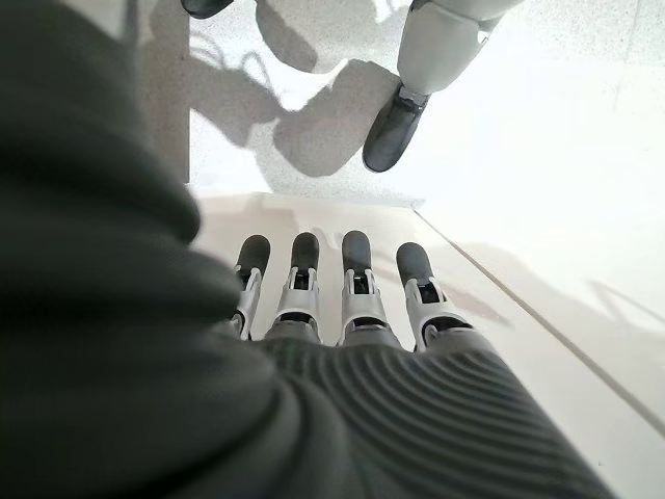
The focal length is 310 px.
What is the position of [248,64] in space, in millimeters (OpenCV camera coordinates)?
(-92, -297, 499)

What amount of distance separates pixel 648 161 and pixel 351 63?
0.466 m

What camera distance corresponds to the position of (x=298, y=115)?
50.5cm

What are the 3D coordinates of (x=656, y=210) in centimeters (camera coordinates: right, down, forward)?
(53.2, -5.9, 45.8)

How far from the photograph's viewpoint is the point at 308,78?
1.606ft

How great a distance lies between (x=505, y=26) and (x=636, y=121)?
9.29 inches

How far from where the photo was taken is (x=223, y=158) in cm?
53.7

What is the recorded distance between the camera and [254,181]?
21.15 inches

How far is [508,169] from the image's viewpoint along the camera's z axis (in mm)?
481

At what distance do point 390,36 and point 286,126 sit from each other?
0.650 ft

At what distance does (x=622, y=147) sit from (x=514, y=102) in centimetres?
17.2

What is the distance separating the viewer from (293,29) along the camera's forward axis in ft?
1.559

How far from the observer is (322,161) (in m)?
0.516

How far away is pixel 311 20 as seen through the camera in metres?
0.468

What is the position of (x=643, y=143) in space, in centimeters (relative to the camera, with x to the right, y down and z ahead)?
(49.7, -15.5, 44.3)

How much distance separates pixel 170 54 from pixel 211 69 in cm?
7.2

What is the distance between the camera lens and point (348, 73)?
0.478 m

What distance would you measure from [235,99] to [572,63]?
50.5cm
